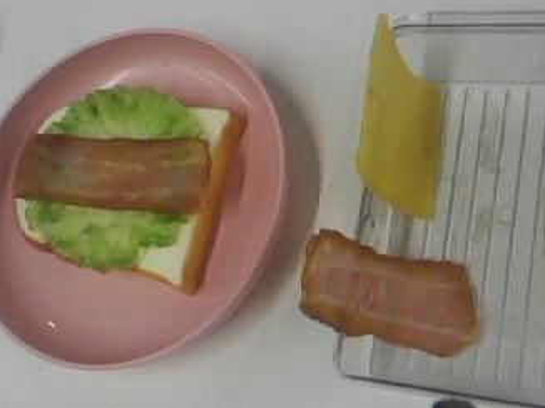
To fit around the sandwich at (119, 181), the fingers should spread 12.5 centimetres.
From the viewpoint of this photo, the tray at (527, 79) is 45.8 centimetres away.
